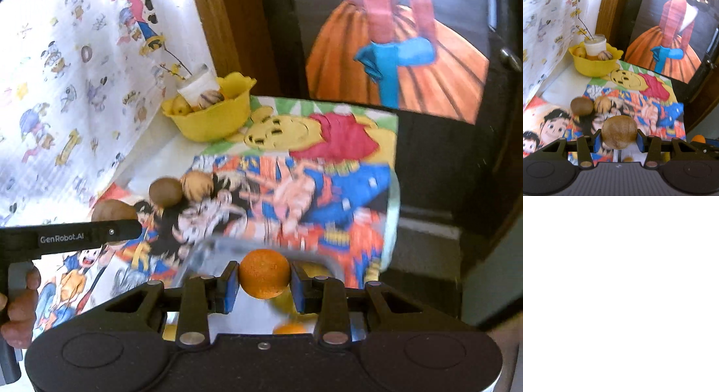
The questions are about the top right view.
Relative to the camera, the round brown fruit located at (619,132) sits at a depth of 12.3 centimeters.
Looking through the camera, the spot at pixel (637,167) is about 5.4 centimeters away.
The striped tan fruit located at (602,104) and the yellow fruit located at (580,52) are 23.4 centimeters apart.
